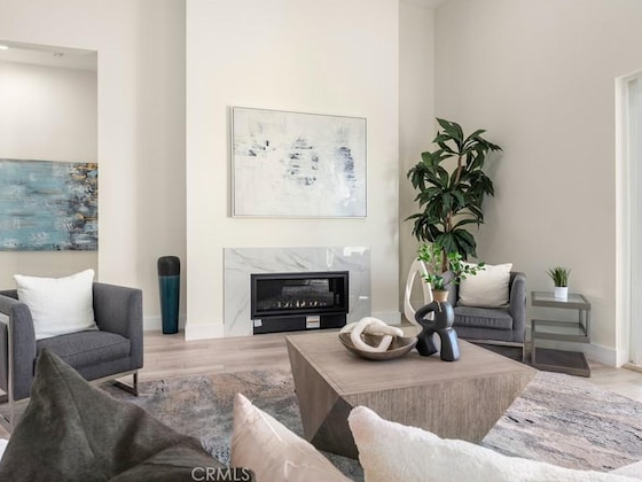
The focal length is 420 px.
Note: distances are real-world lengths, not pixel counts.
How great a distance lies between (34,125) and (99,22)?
199 cm

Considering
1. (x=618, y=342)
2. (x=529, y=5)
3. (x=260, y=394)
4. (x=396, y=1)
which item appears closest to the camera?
(x=260, y=394)

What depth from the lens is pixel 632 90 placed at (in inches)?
132

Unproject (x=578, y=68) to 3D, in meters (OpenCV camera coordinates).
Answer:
(2.30, -1.54, 3.68)

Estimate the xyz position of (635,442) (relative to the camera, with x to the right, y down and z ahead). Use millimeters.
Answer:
(1631, 1043, 2130)

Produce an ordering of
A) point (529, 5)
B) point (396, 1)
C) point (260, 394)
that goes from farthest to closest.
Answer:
point (396, 1)
point (529, 5)
point (260, 394)

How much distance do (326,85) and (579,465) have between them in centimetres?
420

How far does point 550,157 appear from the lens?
3949 millimetres

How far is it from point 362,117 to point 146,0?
8.90 ft

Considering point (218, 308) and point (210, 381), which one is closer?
point (210, 381)

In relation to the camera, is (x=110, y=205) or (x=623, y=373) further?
(x=110, y=205)

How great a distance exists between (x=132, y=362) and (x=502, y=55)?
4674mm

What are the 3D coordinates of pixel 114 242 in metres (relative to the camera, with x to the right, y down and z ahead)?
(-2.24, 0.02, 4.53)

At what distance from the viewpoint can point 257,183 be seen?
4501 mm

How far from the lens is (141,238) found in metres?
4.63

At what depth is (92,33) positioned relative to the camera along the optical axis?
443cm

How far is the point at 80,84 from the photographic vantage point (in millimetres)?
5752

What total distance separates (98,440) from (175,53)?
493 cm

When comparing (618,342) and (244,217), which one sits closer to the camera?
(618,342)

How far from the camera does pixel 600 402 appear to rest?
263 centimetres

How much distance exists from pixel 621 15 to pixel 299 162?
10.2 feet

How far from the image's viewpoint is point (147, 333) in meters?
4.52

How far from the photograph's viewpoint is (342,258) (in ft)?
15.9
